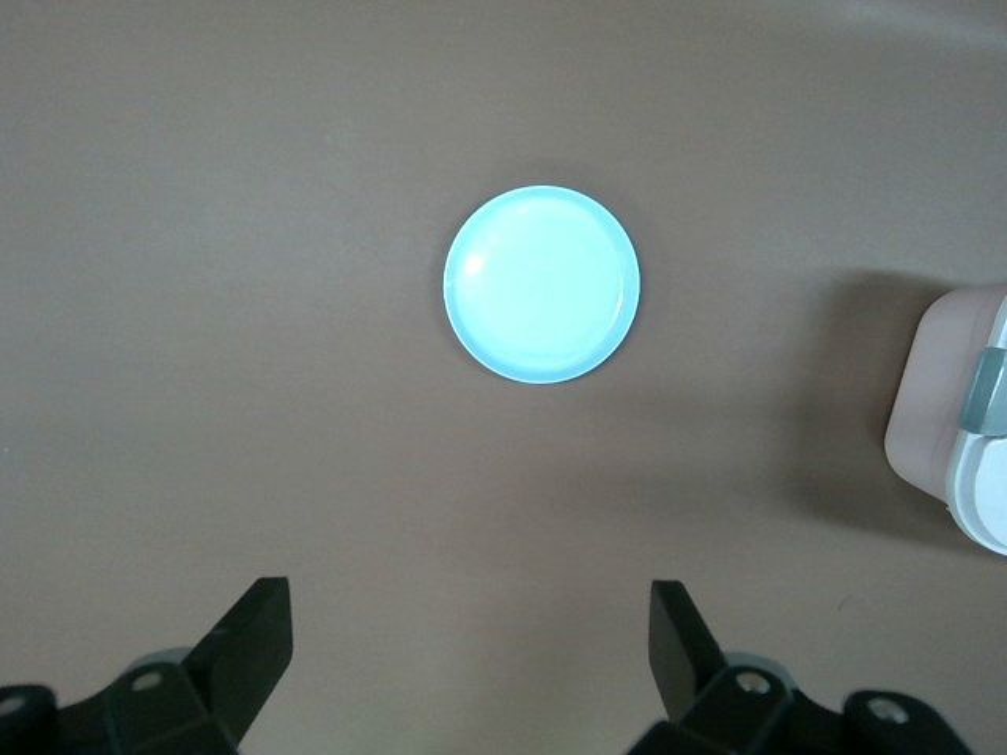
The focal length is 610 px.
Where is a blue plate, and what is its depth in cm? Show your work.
Position in the image: (543, 285)
Edges: (442, 284), (639, 284)
Size in pixels = 639 - 442 = 197 px
Physical size: about 18.7 cm
Depth = focal length * physical size / size in pixels = 610 * 18.7 / 197 = 57.9 cm
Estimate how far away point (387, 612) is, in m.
0.64
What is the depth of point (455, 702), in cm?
65.2
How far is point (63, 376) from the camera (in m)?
0.61
